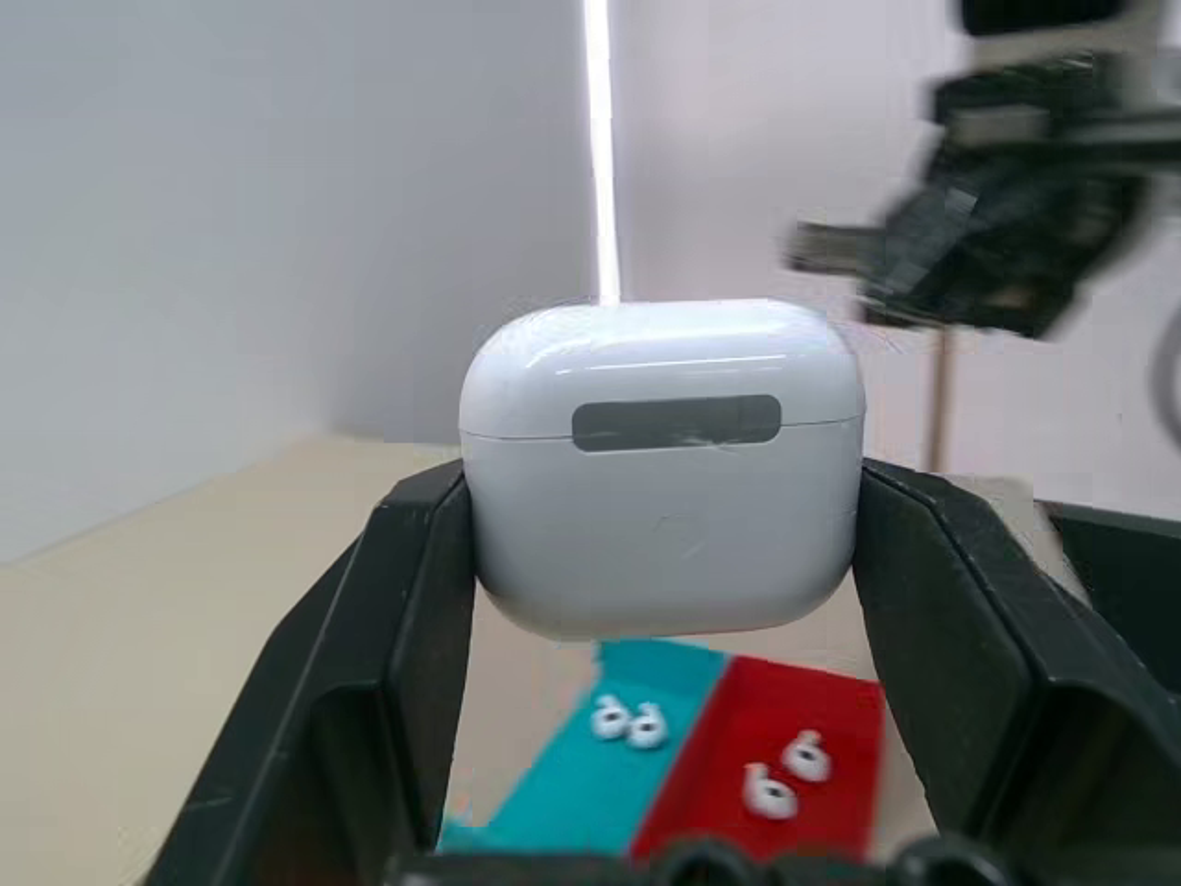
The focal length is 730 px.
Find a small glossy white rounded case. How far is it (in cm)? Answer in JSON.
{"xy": [661, 451], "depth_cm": 8.7}
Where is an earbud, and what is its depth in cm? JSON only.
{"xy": [768, 798], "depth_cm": 30.5}
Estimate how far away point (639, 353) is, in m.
0.086
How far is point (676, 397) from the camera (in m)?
0.085
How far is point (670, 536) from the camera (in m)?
0.089
